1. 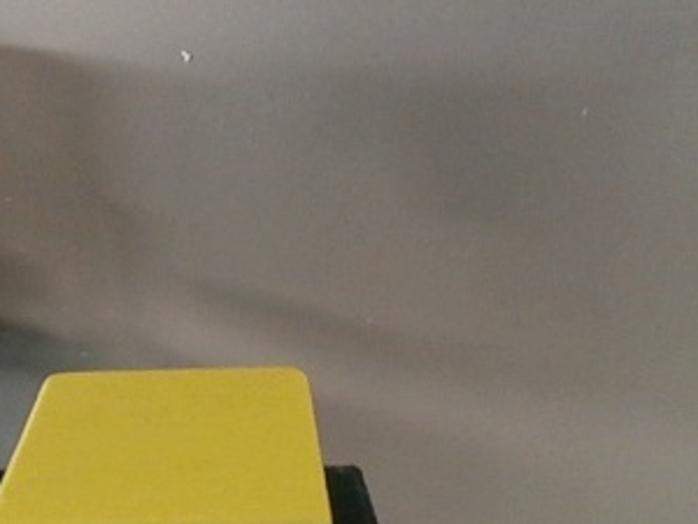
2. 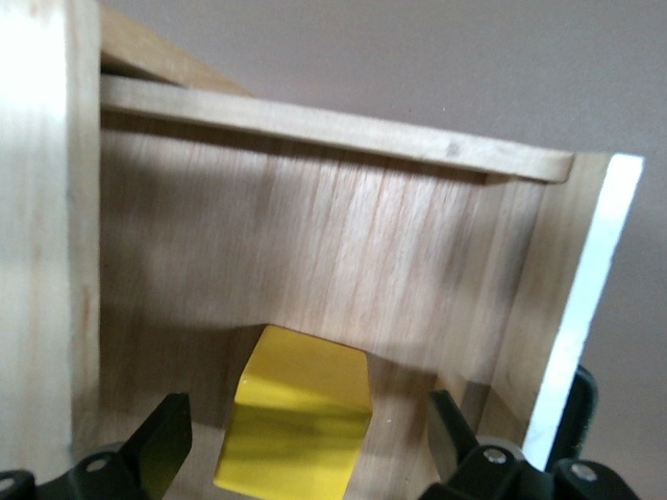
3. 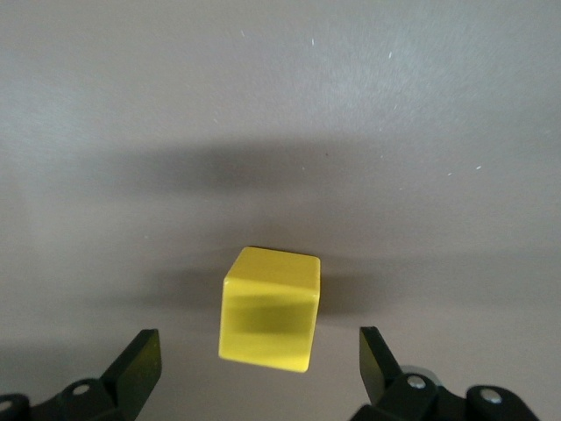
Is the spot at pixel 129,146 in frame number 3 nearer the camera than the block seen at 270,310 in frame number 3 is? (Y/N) N
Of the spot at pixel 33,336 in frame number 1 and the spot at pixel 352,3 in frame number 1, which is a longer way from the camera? The spot at pixel 33,336 in frame number 1
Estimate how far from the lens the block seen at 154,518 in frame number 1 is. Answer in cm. 13.0 cm
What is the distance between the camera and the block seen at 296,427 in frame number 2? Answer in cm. 14.1 cm
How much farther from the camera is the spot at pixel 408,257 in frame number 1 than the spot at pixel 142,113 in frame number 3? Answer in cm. 24.1 cm
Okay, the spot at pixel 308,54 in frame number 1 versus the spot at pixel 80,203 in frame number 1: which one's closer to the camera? The spot at pixel 308,54 in frame number 1
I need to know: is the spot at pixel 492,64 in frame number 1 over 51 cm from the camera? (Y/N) N
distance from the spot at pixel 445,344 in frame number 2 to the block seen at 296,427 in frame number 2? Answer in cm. 8.3 cm
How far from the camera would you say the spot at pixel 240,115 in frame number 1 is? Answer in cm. 44.5 cm
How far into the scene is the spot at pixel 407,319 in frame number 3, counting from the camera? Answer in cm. 21.7 cm
